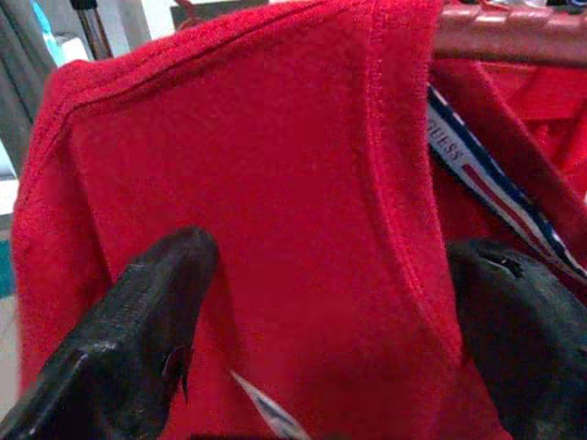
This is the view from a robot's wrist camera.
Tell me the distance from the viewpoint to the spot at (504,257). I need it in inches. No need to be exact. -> Its depth is about 3 in.
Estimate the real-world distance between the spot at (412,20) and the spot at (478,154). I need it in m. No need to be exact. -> approx 0.04 m
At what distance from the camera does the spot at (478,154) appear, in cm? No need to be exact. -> Roughly 9 cm from the viewpoint.
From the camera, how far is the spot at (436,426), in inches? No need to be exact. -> Estimated at 4 in.
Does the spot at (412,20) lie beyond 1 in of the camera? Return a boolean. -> true
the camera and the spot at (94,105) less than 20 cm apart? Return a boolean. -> true
